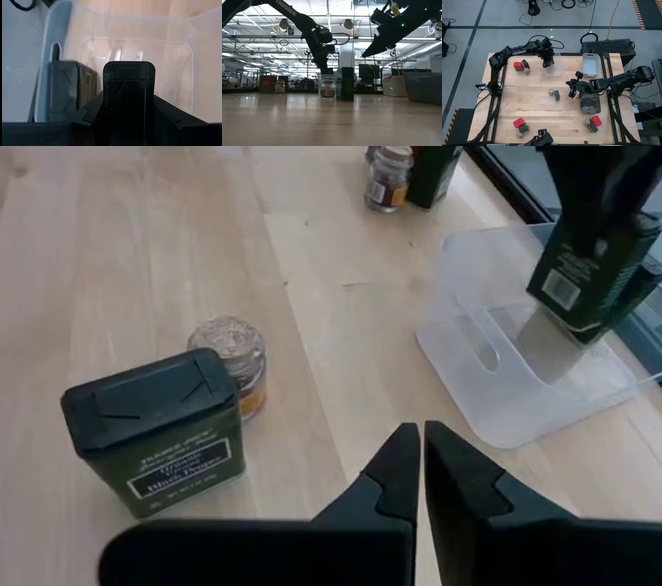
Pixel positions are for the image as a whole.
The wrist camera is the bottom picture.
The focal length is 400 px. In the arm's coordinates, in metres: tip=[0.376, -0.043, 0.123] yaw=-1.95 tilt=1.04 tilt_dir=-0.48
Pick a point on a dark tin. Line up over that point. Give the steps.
Dark tin: pixel (590, 268)
Going straight down, the gripper lands at: (356, 555)
Offset right in the picture ≈ 0.147 m
Offset up in the picture ≈ 0.173 m
Picture right, in the arm's axes = (cos(yaw), sin(yaw)) = (cos(-1.95), sin(-1.95)) = (-0.370, -0.929)
Picture up, in the arm's axes = (-sin(yaw), cos(yaw)) = (0.929, -0.370)
Move = offset right × picture right + offset up × picture up = 0.147 × (-0.370, -0.929) + 0.173 × (0.929, -0.370) = (0.106, -0.201) m
New position = tip + move = (0.376, -0.043) + (0.106, -0.201) = (0.482, -0.244) m
Distance to move = √(0.106² + (-0.201)²) = 0.227 m
Lined up already (within 0.02 m)? 0.227 ≥ 0.02, so no
